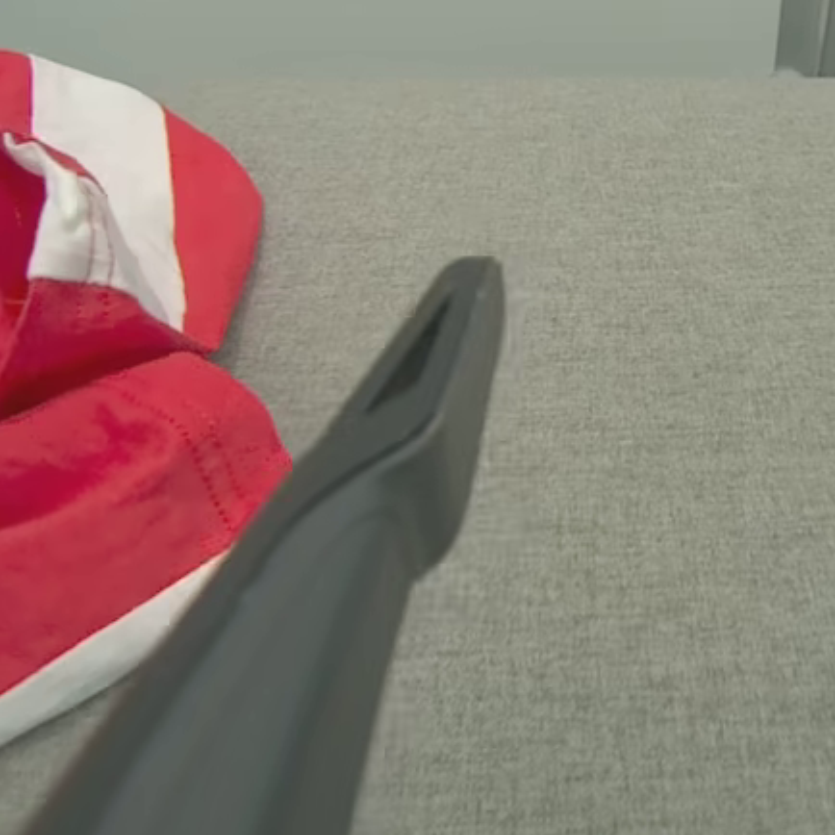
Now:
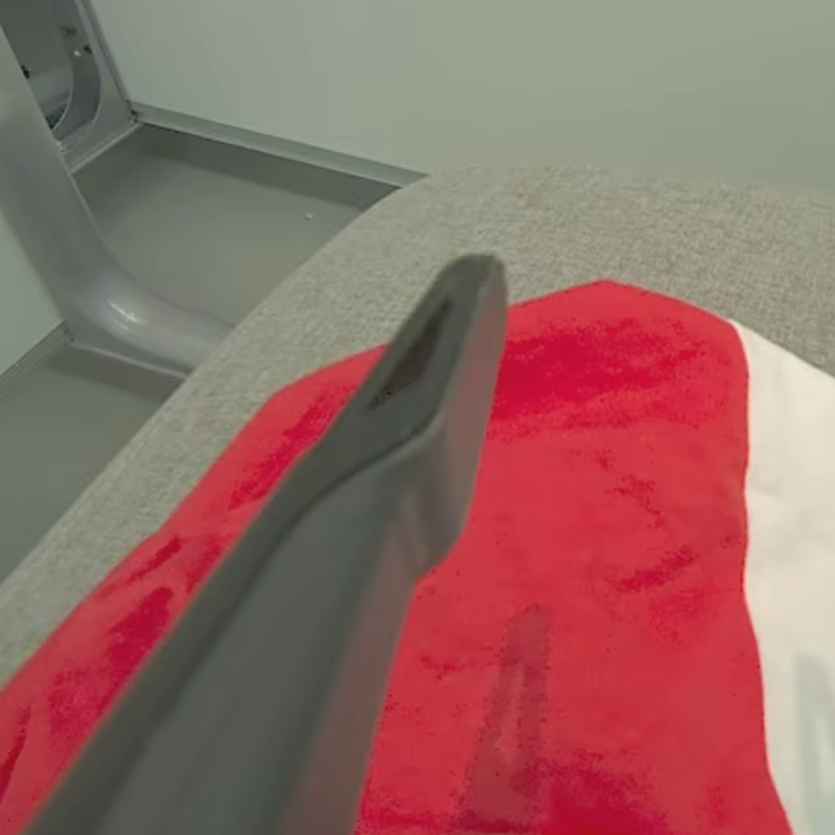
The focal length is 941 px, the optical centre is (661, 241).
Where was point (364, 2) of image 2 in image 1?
out of view
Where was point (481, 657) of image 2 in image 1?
out of view
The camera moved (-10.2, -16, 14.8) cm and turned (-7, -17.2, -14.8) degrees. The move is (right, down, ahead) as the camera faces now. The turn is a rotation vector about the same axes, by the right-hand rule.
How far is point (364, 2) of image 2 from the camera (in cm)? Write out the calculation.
Match in image 1: out of view, so can't triangulate
Depth by eye ≈ 66.2 cm
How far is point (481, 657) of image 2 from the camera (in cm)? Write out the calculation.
Match in image 1: out of view, so can't triangulate
Depth by eye ≈ 15.4 cm
